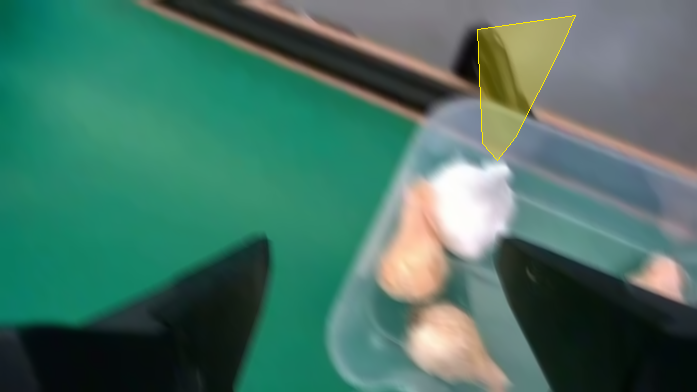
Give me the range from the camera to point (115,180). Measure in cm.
Approximately 27.2 cm

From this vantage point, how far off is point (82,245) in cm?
Approximately 26.4 cm

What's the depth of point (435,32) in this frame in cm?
Approximately 28.0 cm

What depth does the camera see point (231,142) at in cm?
Approximately 26.8 cm

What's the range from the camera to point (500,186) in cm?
Approximately 17.5 cm

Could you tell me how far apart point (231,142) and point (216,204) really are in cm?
Approximately 4.9 cm

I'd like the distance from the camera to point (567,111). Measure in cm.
Approximately 24.7 cm

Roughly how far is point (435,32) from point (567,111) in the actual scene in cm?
Approximately 11.7 cm

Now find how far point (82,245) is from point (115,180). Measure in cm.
Approximately 5.5 cm

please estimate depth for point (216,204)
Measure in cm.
Approximately 25.9 cm

